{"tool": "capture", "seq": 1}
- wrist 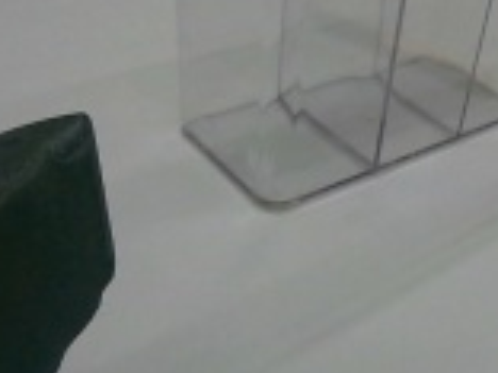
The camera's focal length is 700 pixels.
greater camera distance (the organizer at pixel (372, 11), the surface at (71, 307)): The organizer at pixel (372, 11)
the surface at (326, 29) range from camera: 18.7 cm
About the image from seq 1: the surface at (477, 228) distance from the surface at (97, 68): 16.2 cm
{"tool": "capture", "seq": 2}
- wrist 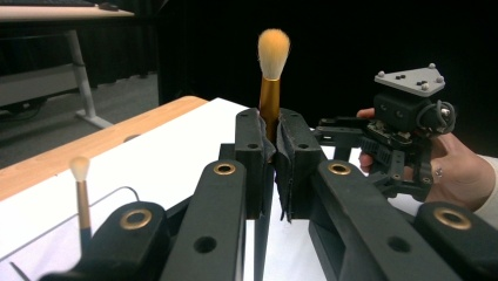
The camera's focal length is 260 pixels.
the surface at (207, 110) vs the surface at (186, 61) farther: The surface at (186, 61)
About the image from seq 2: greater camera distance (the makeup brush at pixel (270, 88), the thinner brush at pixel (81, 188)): The thinner brush
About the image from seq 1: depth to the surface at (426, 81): 22.1 cm
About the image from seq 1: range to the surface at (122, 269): 19.6 cm
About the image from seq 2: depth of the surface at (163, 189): 36.6 cm
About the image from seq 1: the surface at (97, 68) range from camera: 28.9 cm
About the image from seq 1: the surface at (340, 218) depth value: 21.5 cm
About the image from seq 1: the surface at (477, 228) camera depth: 21.1 cm
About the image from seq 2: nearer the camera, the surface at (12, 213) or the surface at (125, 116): The surface at (12, 213)
